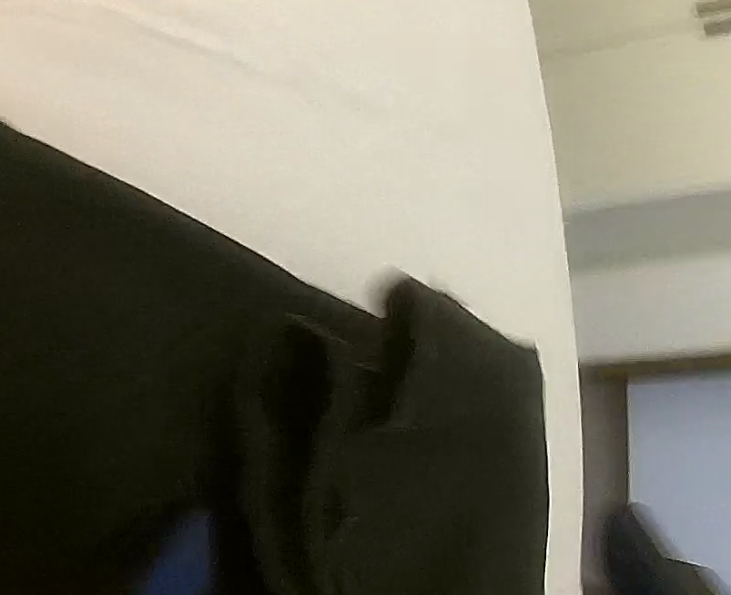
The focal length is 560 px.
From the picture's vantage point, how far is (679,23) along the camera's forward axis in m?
1.39

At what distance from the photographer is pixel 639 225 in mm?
1531

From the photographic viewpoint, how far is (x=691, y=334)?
1552 millimetres

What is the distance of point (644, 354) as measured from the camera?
1635 mm

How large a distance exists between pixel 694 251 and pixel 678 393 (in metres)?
0.50

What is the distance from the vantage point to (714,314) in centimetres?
151.6

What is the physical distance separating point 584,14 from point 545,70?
24.8cm

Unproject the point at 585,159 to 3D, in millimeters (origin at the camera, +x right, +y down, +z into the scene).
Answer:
(621, -410, 1508)

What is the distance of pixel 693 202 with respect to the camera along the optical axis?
1.40 metres

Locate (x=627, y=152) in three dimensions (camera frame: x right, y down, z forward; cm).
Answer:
(72.7, -43.1, 144.6)

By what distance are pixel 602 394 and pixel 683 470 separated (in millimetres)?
411

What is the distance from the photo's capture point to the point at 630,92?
1.45m

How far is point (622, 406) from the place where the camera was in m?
1.84

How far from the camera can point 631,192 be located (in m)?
1.44

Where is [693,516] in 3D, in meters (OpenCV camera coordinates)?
(1.154, 0.743, 1.638)
